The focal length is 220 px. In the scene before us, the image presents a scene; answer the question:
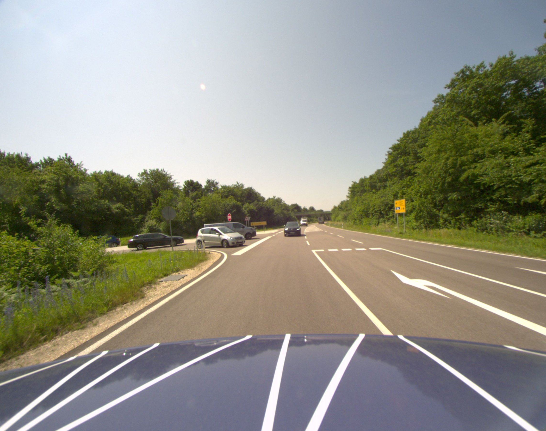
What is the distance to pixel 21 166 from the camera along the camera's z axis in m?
37.4

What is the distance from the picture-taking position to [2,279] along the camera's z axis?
7210 millimetres

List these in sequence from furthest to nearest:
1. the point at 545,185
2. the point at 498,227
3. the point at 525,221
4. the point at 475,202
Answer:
1. the point at 475,202
2. the point at 498,227
3. the point at 525,221
4. the point at 545,185

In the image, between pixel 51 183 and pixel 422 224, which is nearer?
pixel 422 224

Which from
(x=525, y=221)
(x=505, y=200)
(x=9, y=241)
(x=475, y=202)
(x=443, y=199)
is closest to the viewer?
(x=9, y=241)

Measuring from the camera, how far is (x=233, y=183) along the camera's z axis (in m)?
73.4

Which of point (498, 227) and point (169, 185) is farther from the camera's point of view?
point (169, 185)

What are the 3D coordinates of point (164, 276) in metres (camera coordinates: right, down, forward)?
(-3.54, 2.02, 7.45)

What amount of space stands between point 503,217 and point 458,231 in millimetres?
4906

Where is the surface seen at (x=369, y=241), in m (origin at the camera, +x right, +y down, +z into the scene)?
(7.36, 2.00, 15.96)

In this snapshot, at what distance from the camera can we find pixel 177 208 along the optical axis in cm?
4690

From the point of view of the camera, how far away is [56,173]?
3374 cm

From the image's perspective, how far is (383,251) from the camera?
434 inches

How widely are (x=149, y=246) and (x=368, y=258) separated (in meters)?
19.2

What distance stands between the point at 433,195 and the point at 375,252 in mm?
17647

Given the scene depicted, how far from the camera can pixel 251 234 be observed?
22576mm

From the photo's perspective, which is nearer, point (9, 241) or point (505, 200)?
point (9, 241)

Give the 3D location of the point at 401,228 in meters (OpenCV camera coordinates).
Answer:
(13.36, 1.33, 21.61)

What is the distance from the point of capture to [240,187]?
6941cm

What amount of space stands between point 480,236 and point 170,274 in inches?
690

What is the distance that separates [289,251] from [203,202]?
1383 inches

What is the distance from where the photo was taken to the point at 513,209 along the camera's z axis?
1345 centimetres

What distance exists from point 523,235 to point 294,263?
1170cm
